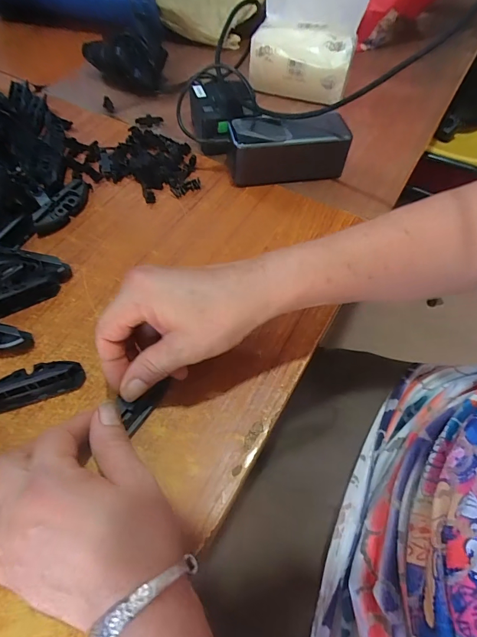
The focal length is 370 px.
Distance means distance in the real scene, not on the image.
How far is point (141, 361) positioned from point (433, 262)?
214 mm

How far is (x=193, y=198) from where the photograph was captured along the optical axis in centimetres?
40.6

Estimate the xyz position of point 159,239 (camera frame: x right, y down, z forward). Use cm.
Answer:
(-8.0, -8.1, 37.6)

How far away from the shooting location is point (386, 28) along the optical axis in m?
0.609

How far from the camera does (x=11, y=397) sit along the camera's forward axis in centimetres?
27.7

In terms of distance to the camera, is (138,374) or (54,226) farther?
(54,226)

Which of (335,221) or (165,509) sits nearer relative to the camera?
(165,509)

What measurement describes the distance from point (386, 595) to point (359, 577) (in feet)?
0.087

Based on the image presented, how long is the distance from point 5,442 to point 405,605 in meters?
0.301

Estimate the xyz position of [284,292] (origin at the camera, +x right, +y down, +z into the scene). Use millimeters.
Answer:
(29, -17, 233)

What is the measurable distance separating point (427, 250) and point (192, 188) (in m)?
0.260

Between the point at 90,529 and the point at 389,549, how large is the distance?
0.715ft

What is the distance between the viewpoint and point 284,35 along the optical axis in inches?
19.01

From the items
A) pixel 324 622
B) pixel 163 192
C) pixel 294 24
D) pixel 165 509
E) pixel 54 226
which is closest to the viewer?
pixel 165 509

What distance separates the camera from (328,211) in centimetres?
40.1

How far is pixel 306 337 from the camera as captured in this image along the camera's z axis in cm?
31.8

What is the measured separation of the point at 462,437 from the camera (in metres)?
0.251

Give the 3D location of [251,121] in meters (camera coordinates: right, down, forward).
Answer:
(0.014, -0.214, 0.401)

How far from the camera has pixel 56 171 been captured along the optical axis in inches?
15.93

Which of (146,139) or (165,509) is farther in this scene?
(146,139)

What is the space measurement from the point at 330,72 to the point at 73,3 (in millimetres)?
478

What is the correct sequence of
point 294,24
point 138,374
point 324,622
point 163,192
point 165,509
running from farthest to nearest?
1. point 294,24
2. point 163,192
3. point 324,622
4. point 138,374
5. point 165,509

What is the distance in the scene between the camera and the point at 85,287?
34.0 centimetres
